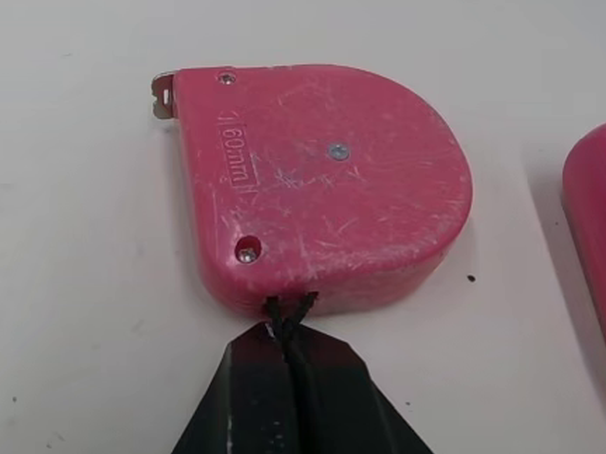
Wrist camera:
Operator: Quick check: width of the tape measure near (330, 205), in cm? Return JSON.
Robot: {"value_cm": 5.4}
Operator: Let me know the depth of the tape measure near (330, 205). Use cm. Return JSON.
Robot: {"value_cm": 9.9}
